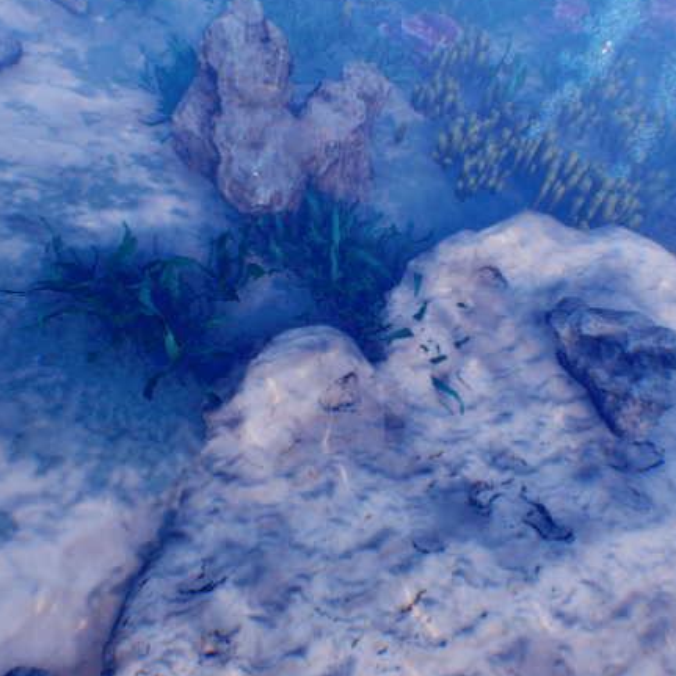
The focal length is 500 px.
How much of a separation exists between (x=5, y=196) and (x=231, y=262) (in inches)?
103

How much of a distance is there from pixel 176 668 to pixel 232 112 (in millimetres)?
5859

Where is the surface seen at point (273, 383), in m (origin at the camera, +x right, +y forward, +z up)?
(-0.65, 5.11, -0.44)

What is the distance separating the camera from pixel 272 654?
405 centimetres

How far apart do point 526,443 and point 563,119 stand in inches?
268

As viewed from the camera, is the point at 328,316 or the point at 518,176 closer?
the point at 328,316

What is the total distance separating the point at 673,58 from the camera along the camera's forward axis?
9936 mm

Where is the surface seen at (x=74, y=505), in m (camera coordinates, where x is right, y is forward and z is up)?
(-2.23, 4.37, -1.40)

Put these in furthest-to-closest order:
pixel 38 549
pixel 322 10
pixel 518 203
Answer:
1. pixel 322 10
2. pixel 518 203
3. pixel 38 549

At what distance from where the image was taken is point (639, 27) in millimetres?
10375

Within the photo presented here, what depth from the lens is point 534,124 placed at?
8.32 meters

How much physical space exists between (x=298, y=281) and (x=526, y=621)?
434 cm

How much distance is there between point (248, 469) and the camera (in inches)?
195

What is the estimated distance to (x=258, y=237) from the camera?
678 cm

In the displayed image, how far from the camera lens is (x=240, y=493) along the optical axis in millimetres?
4871

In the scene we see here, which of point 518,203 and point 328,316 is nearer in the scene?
point 328,316

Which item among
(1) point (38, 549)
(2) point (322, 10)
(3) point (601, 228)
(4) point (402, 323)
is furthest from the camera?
(2) point (322, 10)

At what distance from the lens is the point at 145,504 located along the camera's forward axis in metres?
4.63

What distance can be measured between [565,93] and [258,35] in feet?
20.2

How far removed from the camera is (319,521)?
188 inches

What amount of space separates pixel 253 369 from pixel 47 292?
90.1 inches

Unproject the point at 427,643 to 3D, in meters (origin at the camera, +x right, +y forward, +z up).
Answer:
(0.73, 4.30, -2.48)
